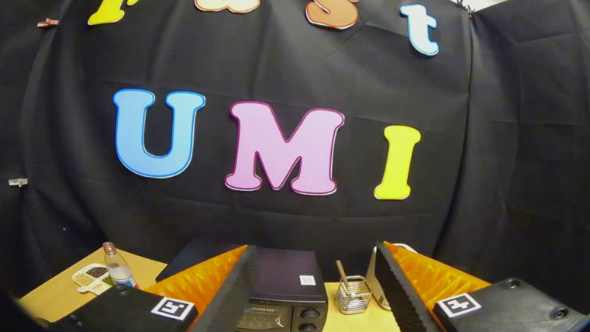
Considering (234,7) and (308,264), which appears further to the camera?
(234,7)

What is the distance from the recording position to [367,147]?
858 millimetres

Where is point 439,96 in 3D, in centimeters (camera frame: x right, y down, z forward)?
(60.4, -32.2, 90.0)

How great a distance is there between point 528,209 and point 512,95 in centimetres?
55.1

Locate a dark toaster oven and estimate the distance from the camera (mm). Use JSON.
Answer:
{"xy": [284, 300], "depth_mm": 410}

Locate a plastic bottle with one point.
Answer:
(119,267)

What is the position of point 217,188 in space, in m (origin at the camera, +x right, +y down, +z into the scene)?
(-0.252, 0.086, 0.799)

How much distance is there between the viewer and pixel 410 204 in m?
0.910

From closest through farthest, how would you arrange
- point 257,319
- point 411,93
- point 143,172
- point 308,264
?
point 257,319 → point 308,264 → point 143,172 → point 411,93

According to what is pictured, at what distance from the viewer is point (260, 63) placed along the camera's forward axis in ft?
2.584

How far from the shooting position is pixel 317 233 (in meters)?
0.857

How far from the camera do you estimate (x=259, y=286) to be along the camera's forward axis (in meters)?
0.450

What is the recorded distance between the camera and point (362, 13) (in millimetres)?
833

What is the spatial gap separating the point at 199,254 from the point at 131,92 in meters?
0.644

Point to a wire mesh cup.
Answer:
[353, 295]

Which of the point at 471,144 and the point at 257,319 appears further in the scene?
the point at 471,144

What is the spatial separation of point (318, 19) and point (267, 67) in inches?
12.33

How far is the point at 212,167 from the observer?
0.790 m

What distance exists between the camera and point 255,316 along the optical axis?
413mm

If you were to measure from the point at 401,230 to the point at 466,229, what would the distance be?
309 millimetres
